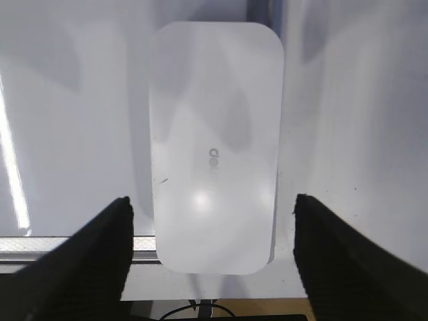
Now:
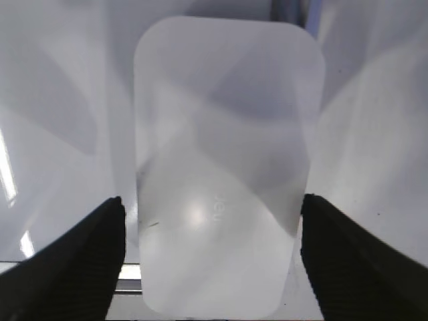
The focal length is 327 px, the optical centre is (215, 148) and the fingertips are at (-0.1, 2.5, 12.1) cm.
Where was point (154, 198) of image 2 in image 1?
[164, 159]
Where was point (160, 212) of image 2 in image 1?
[168, 171]
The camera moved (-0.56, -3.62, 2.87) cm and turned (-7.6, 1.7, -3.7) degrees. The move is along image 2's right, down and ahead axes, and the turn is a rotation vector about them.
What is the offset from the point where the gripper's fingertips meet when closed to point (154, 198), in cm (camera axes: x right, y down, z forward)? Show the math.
Same point in image 1: (164, 159)
Lens distortion: small
Corrected for the turn = (164, 159) rotated by (7.6, -1.7, 3.7) degrees = (155, 112)
Disparity in y = 112 - 198 = -86 px
Pixels from centre = 112 - 148 = -36 px
Depth = (focal length × move down - pixels from centre × move ahead) / disparity = (327 × (-3.62) - (-36) × 2.87) / (-86) = (-1183.74 - (-103.32)) / (-86) = -1080.42 / (-86) = 12.6 cm
Right of the camera = (x - centre x) × depth / focal length = (154 - 215) × 12.6 / 327 = -2.4 cm
Down from the camera = (y - centre y) × depth / focal length = (198 - 148) × 12.6 / 327 = 1.9 cm
From the fingertips = (right, down, depth) - fingertips = (-2.4, 1.9, 12.6) - (-0.1, 2.5, 12.1) = (-2.3, -0.6, 0.5) cm
Would the fingertips close on that exact spot? maybe
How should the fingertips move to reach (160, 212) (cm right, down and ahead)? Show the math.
Same point in image 1: (168, 171)
Lens distortion: small
Corrected for the turn = (168, 171) rotated by (7.6, -1.7, 3.7) degrees = (158, 124)
Disparity in y = 124 - 212 = -88 px
Pixels from centre = 124 - 148 = -24 px
Depth = (focal length × move down - pixels from centre × move ahead) / disparity = (327 × (-3.62) - (-24) × 2.87) / (-88) = (-1183.74 - (-68.88)) / (-88) = -1114.86 / (-88) = 12.7 cm
Right of the camera = (x - centre x) × depth / focal length = (160 - 215) × 12.7 / 327 = -2.1 cm
Down from the camera = (y - centre y) × depth / focal length = (212 - 148) × 12.7 / 327 = 2.5 cm
From the fingertips = (right, down, depth) - fingertips = (-2.1, 2.5, 12.7) - (-0.1, 2.5, 12.1) = (-2.0, 0.0, 0.6) cm
Would the fingertips close on that exact spot? maybe
